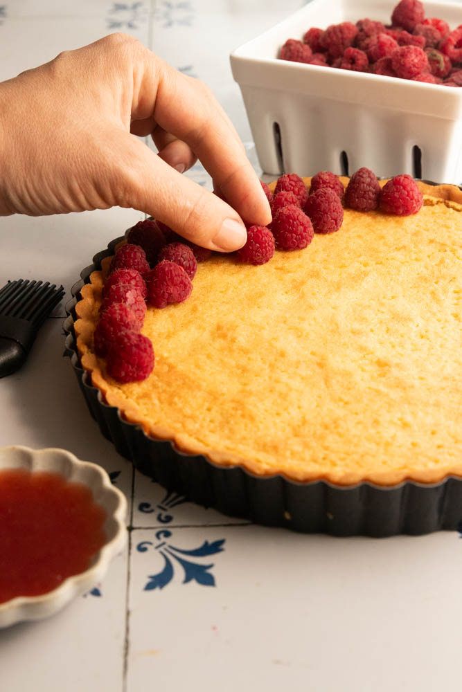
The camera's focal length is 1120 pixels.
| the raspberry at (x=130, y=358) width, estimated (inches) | 0.8 |
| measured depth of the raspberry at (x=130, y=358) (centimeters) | 44.9 |
